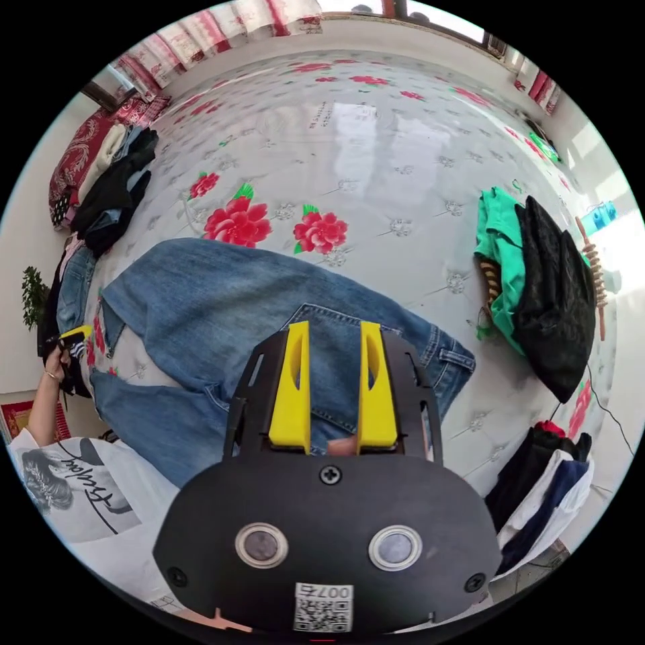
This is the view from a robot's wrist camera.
[request] Which is closest to the camera between point <170, 364> and point <471, 318>?
[reply] point <471, 318>
[request] Estimate the distance that separates point <422, 257> and point <179, 412>. [metres]
[reply] 0.479 m
[request] Quick one: depth of point <179, 412>? [metres]
[reply] 0.264 m
[request] What distance separates point <279, 265> from the camera? [metres]
[reply] 0.252 m
[request] How far off is point <351, 193> from whoever took this picture? [metres]
[reply] 0.255 m
